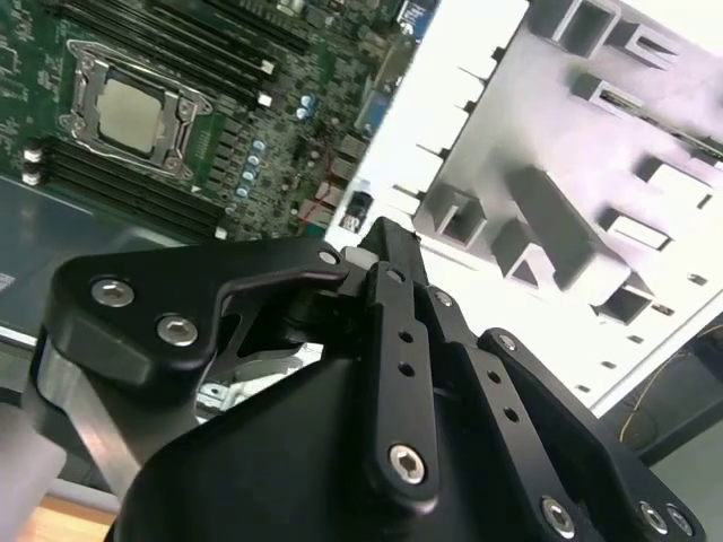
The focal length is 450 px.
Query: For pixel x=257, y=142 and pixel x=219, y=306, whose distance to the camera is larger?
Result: Pixel x=257, y=142
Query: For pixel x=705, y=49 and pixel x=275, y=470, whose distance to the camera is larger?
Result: Pixel x=705, y=49
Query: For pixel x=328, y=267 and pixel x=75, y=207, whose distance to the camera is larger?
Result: Pixel x=75, y=207
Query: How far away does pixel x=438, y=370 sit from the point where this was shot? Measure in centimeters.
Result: ~10.5cm
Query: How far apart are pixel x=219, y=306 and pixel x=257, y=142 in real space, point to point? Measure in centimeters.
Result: ~27.0cm
